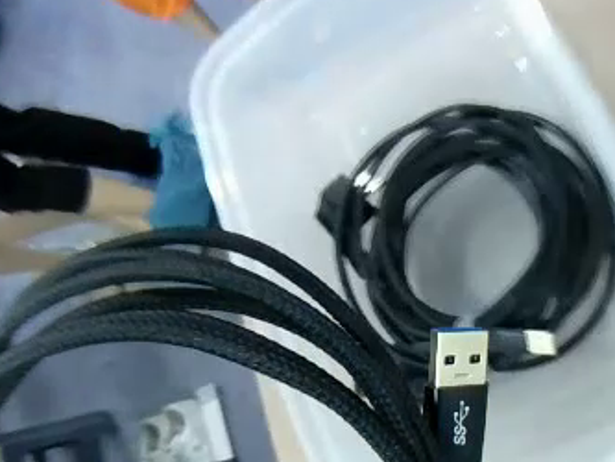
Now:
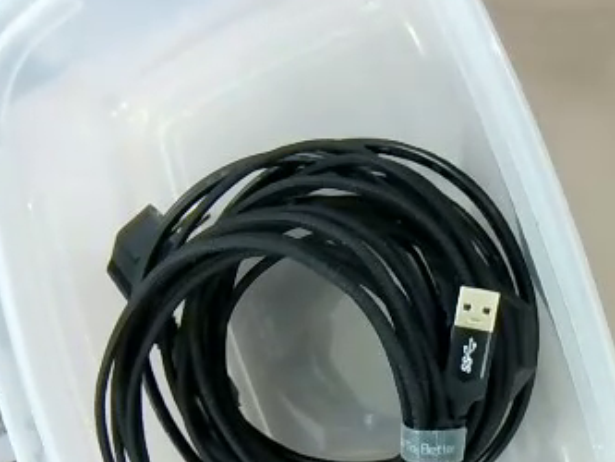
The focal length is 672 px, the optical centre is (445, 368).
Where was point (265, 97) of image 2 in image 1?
[415, 96]
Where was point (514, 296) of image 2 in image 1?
[592, 187]
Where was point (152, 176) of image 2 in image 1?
[337, 157]
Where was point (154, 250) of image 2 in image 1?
[348, 192]
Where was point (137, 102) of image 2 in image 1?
[324, 111]
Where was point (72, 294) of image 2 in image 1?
[289, 231]
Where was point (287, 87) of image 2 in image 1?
[430, 88]
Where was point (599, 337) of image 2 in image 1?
out of view
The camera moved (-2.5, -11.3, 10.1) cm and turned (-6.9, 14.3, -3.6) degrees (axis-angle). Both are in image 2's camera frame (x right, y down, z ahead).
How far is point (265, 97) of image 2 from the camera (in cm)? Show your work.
Match in image 1: (415, 96)
Lens distortion: too large to triangulate
Estimated depth: about 29.3 cm
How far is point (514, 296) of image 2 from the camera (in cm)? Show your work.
Match in image 1: (592, 187)
Lens distortion: too large to triangulate
Estimated depth: about 24.9 cm
